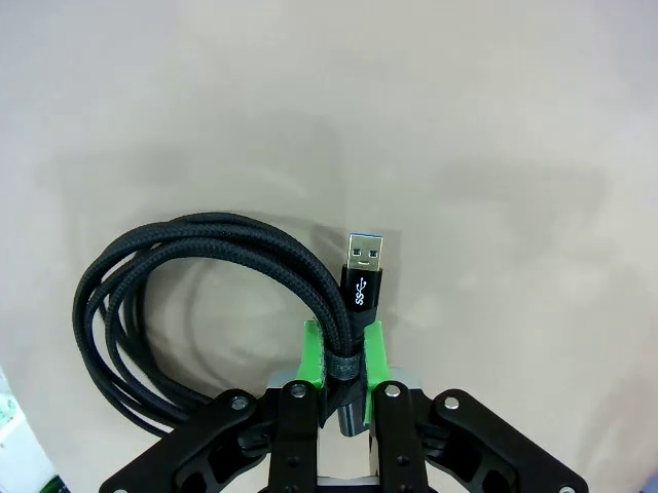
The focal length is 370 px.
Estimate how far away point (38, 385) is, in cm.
20.4
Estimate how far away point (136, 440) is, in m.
0.209
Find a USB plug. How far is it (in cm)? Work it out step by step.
Pixel: (366, 264)
Edge pixels: (356, 312), (367, 234)
Span in pixels = sqrt((367 - 356)^2 + (312 - 234)^2) = 79 px
True span ≈ 2.9 cm
Distance = focal length * true span / span in pixels = 370 * 2.9 / 79 = 13.6 cm
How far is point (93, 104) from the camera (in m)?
0.140
